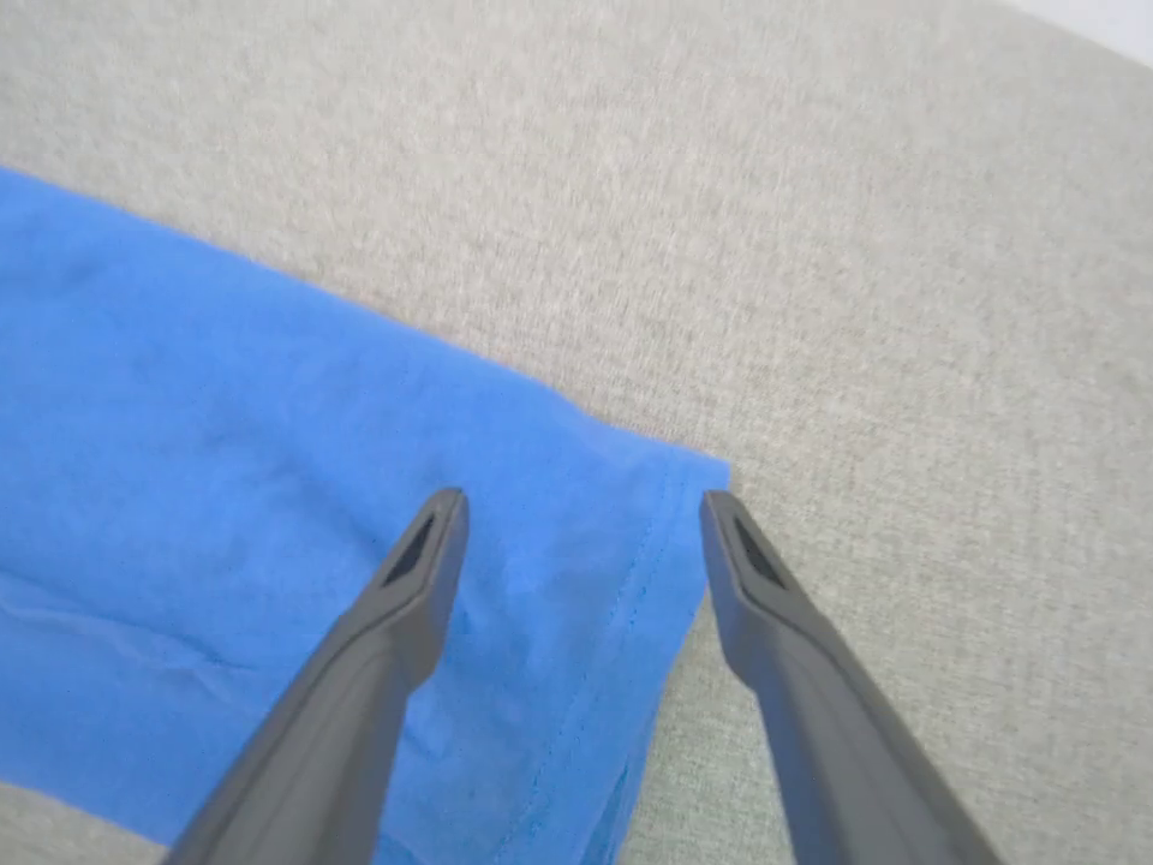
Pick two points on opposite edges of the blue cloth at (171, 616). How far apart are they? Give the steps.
Physical span ≈ 13.9 cm
Edges: (100, 814), (292, 280)
Span in the image = sqrt((292 - 100)^2 + (814 - 280)^2) = 567 px
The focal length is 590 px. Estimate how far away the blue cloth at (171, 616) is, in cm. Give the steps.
Depth = focal length * physical span / span in the image = 590 * 13.9 / 567 = 14.5 cm
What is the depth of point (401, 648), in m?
0.079
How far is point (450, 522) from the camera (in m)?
0.096
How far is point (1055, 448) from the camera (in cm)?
19.1
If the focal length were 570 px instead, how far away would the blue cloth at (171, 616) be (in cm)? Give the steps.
Depth = focal length * physical span / span in the image = 570 * 13.9 / 567 = 14.0 cm
